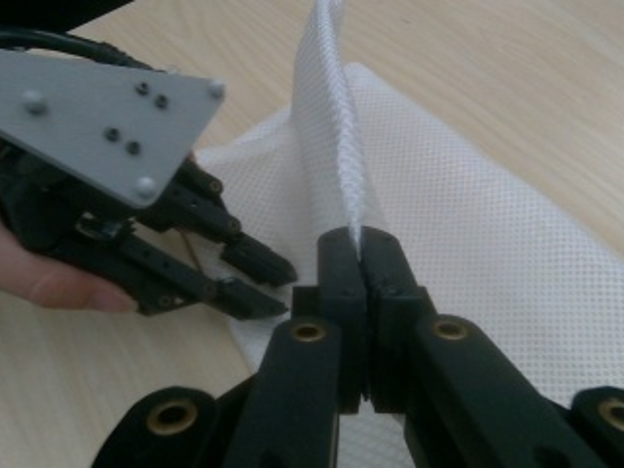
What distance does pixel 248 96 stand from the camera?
12.86 inches

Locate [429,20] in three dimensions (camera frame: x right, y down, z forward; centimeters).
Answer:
(9.9, -17.9, 35.3)

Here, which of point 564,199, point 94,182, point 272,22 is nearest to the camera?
point 94,182

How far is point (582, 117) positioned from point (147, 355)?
0.325 m

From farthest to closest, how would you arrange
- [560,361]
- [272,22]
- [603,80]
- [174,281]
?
[272,22], [603,80], [560,361], [174,281]

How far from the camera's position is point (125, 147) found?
13.3cm

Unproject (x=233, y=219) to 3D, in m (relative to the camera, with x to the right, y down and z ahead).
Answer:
(-0.040, -0.007, 0.218)

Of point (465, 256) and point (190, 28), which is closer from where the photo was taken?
point (465, 256)

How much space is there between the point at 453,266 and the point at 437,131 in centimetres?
10.3

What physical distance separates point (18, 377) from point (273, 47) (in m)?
0.292

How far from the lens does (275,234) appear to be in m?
0.266

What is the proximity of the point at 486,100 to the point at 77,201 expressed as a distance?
0.277m

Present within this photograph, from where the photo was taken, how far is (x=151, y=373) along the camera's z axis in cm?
23.2

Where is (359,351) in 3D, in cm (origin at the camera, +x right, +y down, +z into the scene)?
(0.9, 2.2, 7.7)

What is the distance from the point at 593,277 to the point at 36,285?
0.917 feet

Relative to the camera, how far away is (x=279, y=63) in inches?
13.43

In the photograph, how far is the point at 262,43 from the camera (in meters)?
0.353

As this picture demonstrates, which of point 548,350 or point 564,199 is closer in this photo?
point 548,350

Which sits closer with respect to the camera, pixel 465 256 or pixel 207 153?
pixel 465 256

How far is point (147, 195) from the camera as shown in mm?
133

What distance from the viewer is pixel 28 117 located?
0.119 meters

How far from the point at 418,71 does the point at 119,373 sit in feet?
0.961

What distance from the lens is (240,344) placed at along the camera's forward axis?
23.5 cm
